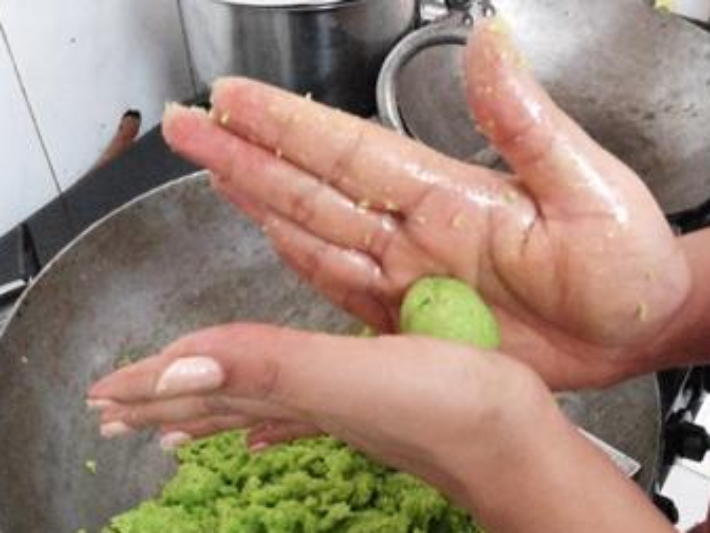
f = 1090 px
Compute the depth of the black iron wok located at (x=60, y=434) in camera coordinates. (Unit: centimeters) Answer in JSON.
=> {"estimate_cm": 48.2}
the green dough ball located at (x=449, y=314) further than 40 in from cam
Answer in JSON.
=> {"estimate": false}
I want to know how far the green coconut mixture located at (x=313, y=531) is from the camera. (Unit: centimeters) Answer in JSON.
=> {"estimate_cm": 47.7}
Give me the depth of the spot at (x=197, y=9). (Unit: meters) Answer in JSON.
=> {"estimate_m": 0.612}
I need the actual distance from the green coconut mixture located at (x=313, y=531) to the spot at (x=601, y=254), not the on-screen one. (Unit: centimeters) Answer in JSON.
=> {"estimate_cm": 17.9}
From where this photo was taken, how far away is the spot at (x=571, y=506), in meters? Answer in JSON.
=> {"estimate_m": 0.342}
